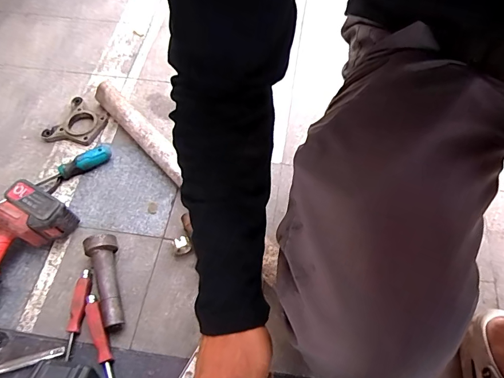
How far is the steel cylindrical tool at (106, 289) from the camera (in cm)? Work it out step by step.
Opposite edges: (98, 234), (112, 333)
Real span across the view: about 16.7 cm
Span in the image = sqrt((112 - 98)^2 + (333 - 234)^2) = 100 px
Focal length: about 360 px
Distance from the camera = focal length * real span / span in the image = 360 * 16.7 / 100 = 60.1 cm
